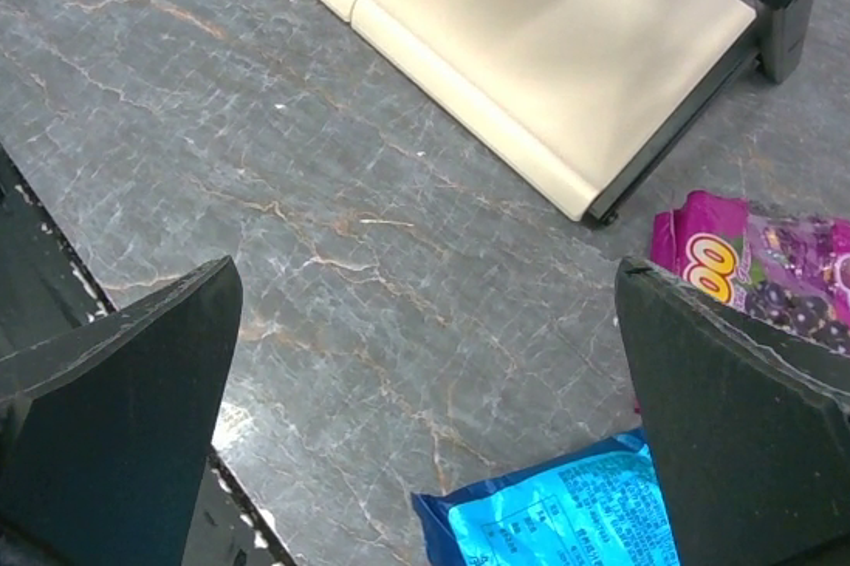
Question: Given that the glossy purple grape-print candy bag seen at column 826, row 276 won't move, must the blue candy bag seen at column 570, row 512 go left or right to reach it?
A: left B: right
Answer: B

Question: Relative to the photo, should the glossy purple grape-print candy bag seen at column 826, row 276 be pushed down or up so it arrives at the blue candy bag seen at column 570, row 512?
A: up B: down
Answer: B

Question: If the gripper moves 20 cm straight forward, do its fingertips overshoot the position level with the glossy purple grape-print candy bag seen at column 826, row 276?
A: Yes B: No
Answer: A

